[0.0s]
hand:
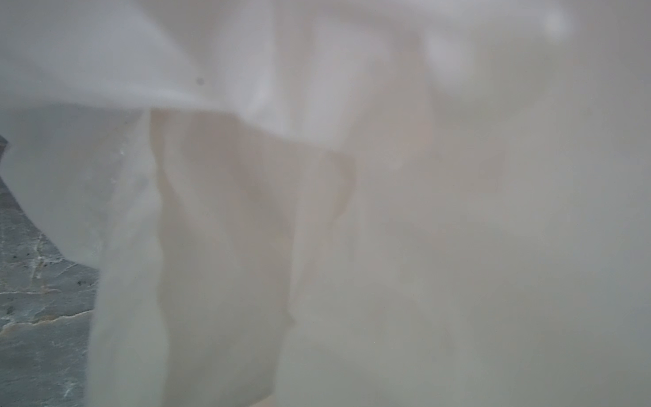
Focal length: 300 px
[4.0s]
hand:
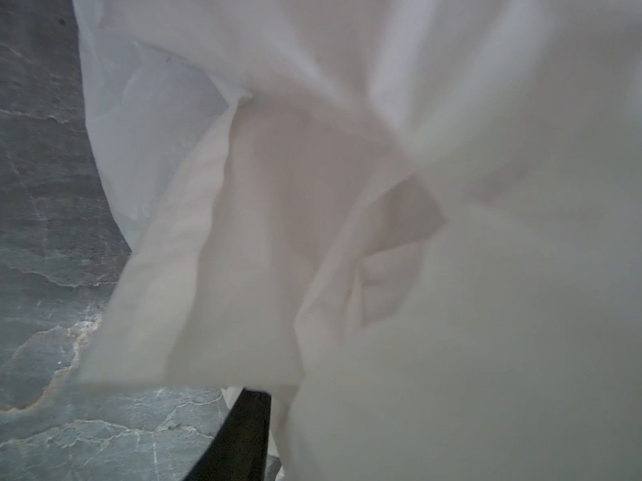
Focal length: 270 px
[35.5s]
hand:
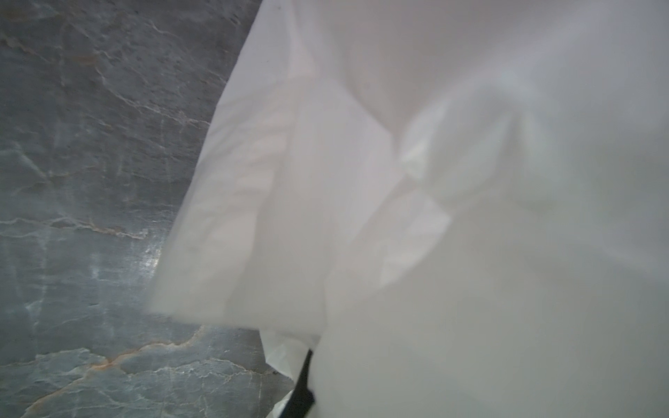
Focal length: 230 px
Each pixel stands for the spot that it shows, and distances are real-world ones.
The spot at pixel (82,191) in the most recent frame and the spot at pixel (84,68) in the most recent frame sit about 4.8 cm from each other.
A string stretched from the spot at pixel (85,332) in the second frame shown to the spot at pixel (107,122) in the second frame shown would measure 8.5 cm.
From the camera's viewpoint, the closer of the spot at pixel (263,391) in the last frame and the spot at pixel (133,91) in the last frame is the spot at pixel (133,91) in the last frame.
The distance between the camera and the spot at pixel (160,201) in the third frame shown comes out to 11.2 cm.
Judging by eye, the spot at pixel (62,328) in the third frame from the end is 16.3 cm from the camera.
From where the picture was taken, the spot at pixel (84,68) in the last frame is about 9.5 cm away.
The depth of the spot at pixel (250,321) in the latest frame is 13.4 cm.
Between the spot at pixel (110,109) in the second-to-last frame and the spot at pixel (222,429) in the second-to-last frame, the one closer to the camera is the spot at pixel (222,429) in the second-to-last frame.
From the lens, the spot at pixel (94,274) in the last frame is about 10.9 cm away.
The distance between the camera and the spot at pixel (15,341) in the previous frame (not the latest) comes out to 10.5 cm.
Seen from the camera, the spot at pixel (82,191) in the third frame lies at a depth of 10.2 cm.
